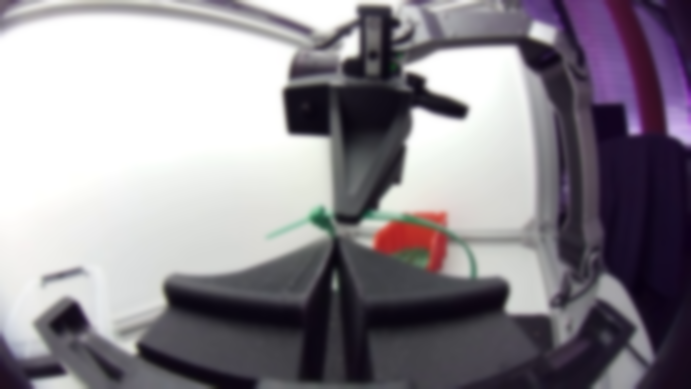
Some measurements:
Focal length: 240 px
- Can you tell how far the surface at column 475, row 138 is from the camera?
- 26 inches
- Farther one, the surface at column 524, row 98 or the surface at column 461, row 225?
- The surface at column 461, row 225
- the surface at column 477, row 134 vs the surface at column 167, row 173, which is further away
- The surface at column 477, row 134
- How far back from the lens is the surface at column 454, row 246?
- 27 inches
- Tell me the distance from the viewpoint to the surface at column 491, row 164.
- 25 inches
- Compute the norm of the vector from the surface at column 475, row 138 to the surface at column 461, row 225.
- 11 inches
